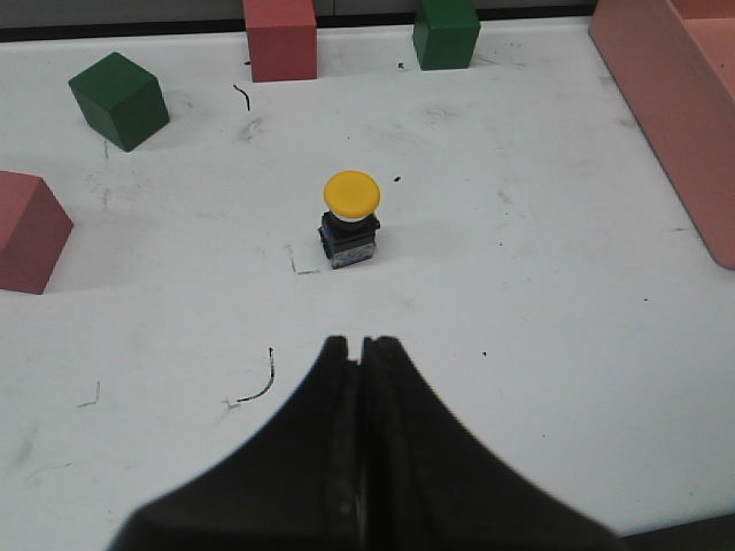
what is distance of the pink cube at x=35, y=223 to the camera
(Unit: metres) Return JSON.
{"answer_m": 0.379}
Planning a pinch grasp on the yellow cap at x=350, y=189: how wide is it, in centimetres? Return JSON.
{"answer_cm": 3.7}
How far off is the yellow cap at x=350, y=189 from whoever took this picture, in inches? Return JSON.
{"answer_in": 14.8}
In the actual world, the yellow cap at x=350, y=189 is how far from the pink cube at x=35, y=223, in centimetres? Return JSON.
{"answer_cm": 21.2}
